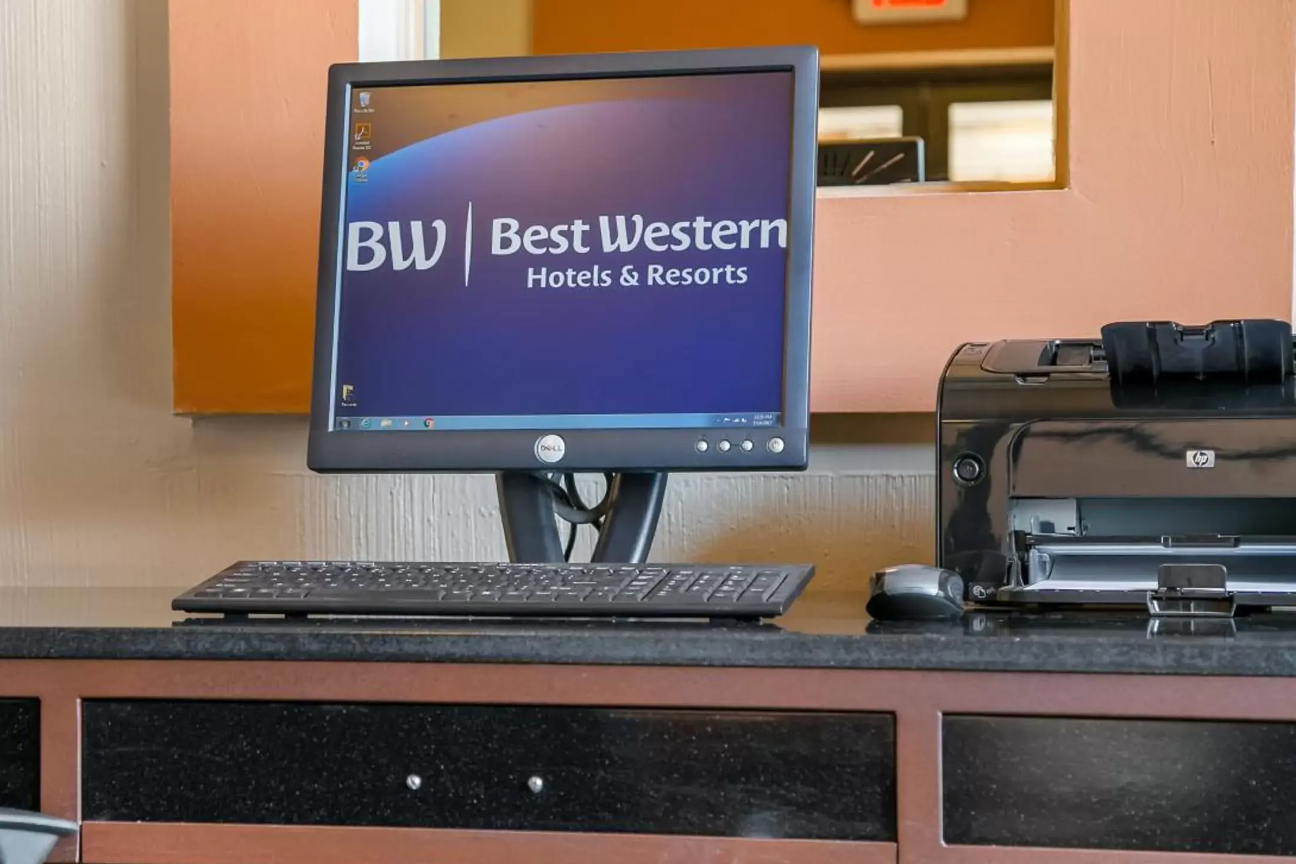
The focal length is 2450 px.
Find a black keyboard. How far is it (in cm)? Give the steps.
Pixel: (501, 588)
Opposite edges: (185, 594), (800, 588)
Span in pixels = √((800 − 185)² + (594 − 588)²) = 615 px
Physical span ≈ 42.9 cm
Depth = focal length × physical span / span in pixels = 2450 × 42.9 / 615 = 170.9 cm
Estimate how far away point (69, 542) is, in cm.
222.7
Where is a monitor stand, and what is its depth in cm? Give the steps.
Pixel: (613, 524)
Opposite edges: (504, 519), (656, 517)
Span in pixels = √((656 − 504)² + (519 − 517)²) = 152 px
Physical span ≈ 12.1 cm
Depth = focal length × physical span / span in pixels = 2450 × 12.1 / 152 = 195.0 cm
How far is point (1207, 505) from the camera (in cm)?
177.4
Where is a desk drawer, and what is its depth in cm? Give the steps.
Pixel: (490, 765)
Opposite edges: (83, 758), (890, 779)
Span in pixels = √((890 − 83)² + (779 − 758)²) = 807 px
Physical span ≈ 53.4 cm
Depth = focal length × physical span / span in pixels = 2450 × 53.4 / 807 = 162.1 cm
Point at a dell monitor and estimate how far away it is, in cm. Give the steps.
Pixel: (567, 273)
Opposite edges: (317, 341), (809, 209)
Span in pixels = √((809 − 317)² + (341 − 209)²) = 509 px
Physical span ≈ 39.8 cm
Depth = focal length × physical span / span in pixels = 2450 × 39.8 / 509 = 191.6 cm
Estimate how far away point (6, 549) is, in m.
2.234
